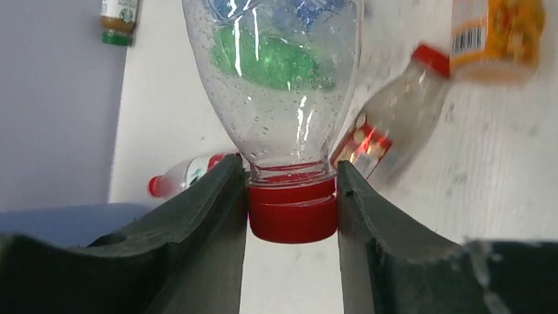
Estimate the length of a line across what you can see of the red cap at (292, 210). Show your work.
Real size ≈ 1.8 cm
Edges: (290, 186), (296, 243)
Apparent size = √((296 − 290)² + (243 − 186)²) = 57 px
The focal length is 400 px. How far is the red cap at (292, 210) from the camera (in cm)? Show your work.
Distance = focal length × real size ÷ apparent size = 400 × 1.8 ÷ 57 = 12.6 cm
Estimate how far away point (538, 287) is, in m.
0.031
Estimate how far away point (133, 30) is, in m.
0.676
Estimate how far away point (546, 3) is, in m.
0.316
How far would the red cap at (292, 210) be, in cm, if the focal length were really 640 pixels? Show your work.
Distance = focal length × real size ÷ apparent size = 640 × 1.8 ÷ 57 = 20.2 cm
